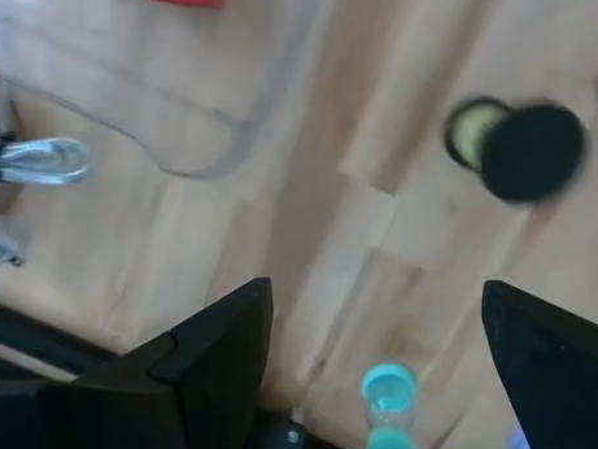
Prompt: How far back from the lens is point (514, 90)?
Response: 253 mm

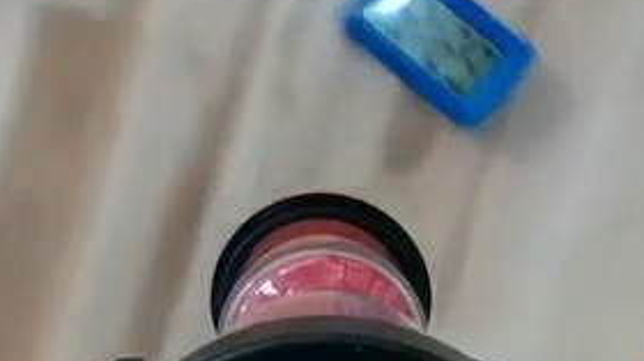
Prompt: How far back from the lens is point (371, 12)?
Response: 279 mm

